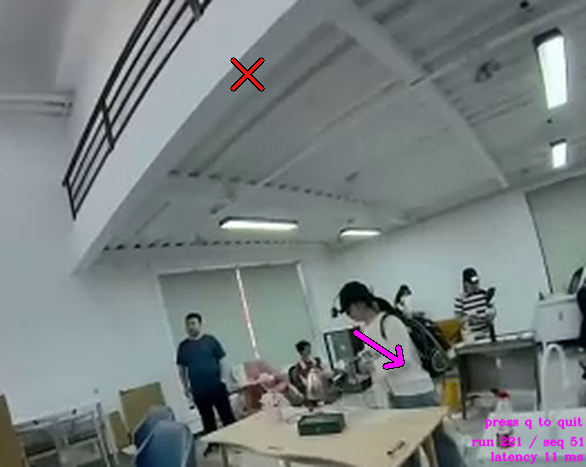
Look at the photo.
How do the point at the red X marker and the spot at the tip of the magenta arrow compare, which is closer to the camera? The point at the red X marker
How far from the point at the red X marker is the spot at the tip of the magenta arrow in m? 1.90 metres
